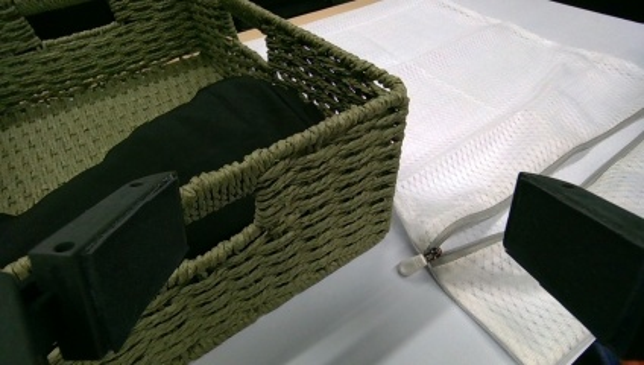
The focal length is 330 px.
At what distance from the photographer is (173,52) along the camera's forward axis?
1.380 ft

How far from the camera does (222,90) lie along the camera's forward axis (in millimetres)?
225

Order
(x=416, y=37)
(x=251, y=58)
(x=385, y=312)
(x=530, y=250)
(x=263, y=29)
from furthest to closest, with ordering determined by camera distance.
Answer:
(x=416, y=37) → (x=251, y=58) → (x=263, y=29) → (x=385, y=312) → (x=530, y=250)

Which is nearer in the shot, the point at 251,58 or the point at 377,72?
the point at 377,72

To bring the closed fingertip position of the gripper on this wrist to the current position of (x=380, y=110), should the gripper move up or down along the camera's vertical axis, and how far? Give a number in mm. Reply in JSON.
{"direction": "up", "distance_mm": 35}

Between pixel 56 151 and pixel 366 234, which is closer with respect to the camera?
pixel 366 234

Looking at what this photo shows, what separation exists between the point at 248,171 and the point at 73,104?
0.36m

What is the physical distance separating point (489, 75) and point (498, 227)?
0.23 metres

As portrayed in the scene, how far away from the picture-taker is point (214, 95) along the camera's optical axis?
221 mm

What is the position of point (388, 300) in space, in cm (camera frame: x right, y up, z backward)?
(4.2, -7.5, -20.9)

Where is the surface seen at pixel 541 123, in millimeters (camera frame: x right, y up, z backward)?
(212, 57, -317)

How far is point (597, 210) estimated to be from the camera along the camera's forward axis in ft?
0.23

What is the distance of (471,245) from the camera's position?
0.730 ft

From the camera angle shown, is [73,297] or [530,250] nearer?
[73,297]

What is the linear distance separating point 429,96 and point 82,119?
377 mm

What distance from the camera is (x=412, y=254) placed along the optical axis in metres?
0.23

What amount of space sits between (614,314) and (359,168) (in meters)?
0.12

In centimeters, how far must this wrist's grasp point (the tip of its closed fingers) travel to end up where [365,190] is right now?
7.9

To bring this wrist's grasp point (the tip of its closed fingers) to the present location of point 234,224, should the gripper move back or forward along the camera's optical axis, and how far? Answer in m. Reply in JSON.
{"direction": "forward", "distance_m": 0.052}

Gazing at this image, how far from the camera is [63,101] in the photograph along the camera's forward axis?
376 millimetres

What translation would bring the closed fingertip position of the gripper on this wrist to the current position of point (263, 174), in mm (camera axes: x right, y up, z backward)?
(-34, 5, -23)

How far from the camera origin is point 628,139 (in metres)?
0.30

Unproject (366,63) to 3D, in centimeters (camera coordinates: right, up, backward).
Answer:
(2.3, 6.2, -17.1)

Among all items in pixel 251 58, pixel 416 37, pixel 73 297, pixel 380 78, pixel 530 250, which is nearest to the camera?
pixel 73 297

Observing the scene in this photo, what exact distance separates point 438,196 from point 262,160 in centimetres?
17.4

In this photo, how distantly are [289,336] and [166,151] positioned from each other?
129 millimetres

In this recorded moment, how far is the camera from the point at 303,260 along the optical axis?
0.19 m
